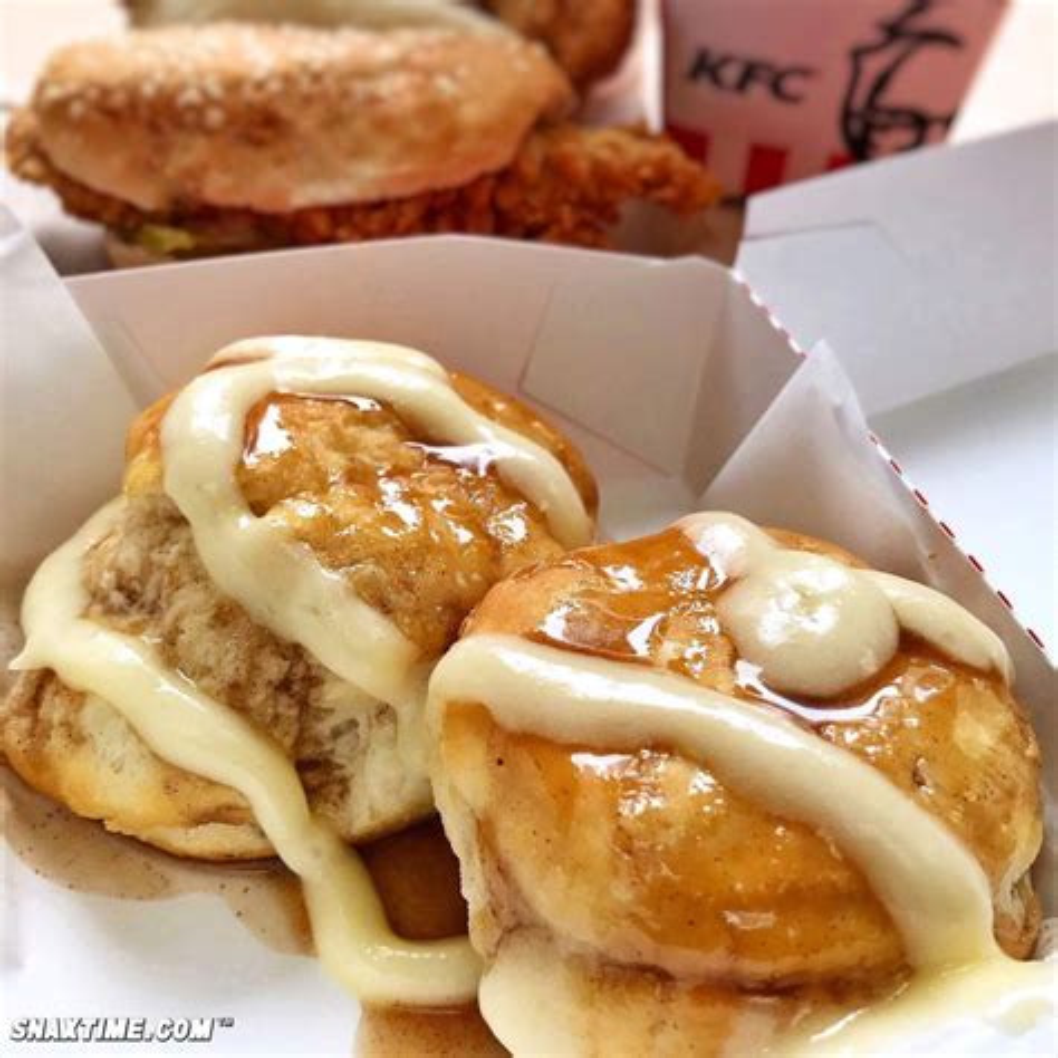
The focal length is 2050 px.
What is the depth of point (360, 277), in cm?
31.3
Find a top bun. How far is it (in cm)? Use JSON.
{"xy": [291, 112], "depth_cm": 35.2}
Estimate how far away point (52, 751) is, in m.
0.263
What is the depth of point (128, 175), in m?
0.356
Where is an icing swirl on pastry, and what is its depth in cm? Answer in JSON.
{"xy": [746, 764], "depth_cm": 22.4}
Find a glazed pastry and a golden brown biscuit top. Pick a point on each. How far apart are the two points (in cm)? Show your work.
Glazed pastry: at (726, 791), depth ≈ 22.4 cm
Golden brown biscuit top: at (708, 833), depth ≈ 22.1 cm
Offset in the image plane ≈ 0.5 cm
Depth offset = 22.4 − 22.1 = 0.3 cm
Straight-line distance = √(offset in the image plane² + depth offset²) = √(0.5² + 0.3²) = 0.6 cm
